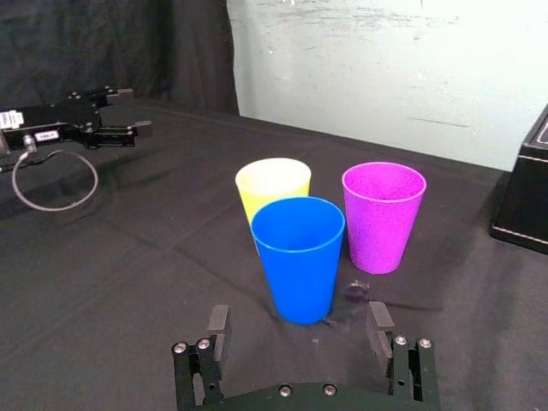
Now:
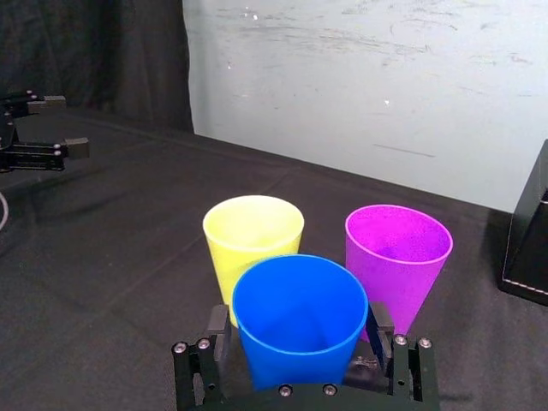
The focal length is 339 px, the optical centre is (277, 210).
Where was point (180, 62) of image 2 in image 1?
[226, 51]
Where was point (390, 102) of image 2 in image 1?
[422, 75]
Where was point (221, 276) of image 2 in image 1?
[250, 218]
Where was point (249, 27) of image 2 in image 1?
[288, 12]
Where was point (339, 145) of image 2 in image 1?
[374, 120]
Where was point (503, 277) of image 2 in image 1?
[493, 225]
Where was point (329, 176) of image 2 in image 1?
[354, 147]
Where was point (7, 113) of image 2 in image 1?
[93, 104]
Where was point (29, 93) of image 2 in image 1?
[107, 88]
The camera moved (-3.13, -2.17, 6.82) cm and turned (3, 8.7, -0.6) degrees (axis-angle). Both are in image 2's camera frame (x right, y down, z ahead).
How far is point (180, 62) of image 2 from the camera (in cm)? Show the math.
In image 1: (226, 51)
Lens distortion: small
With the camera's turn undone = (226, 51) rotated by (-3, -8.7, 0.6) degrees = (175, 66)
Disparity in x = 175 − 180 = -5 px, too small to triangulate
Estimated depth ≈ 76.7 cm
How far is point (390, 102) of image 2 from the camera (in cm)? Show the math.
In image 1: (422, 75)
Lens distortion: small
With the camera's turn undone = (422, 75) rotated by (-3, -8.7, 0.6) degrees = (364, 103)
Disparity in x = 364 − 390 = -26 px
Pixels from centre = 364 − 277 = 87 px
Depth = (focal length × move right − pixels from centre × move ahead) / disparity = (339 × (-3.13) − 87 × 6.82) / (-26) = (-1061.07 − 593.34) / (-26) = -1654.41 / (-26) = 63.6 cm
